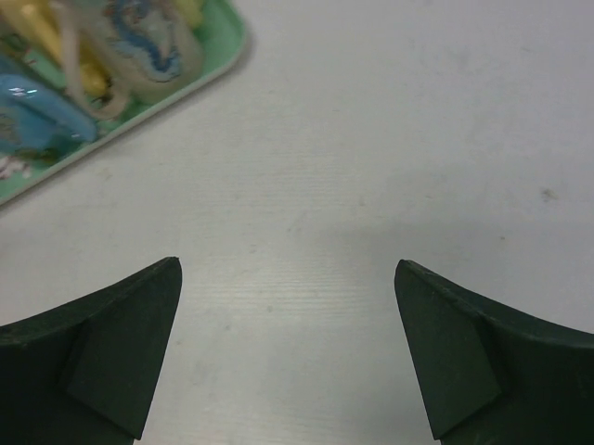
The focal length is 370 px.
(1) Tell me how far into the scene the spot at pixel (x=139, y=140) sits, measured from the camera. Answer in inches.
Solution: about 14.5 inches
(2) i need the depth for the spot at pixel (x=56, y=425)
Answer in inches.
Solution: about 2.8 inches
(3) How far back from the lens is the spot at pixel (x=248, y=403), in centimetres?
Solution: about 27.7 centimetres
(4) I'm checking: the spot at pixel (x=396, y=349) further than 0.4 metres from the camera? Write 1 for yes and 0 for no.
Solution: 0
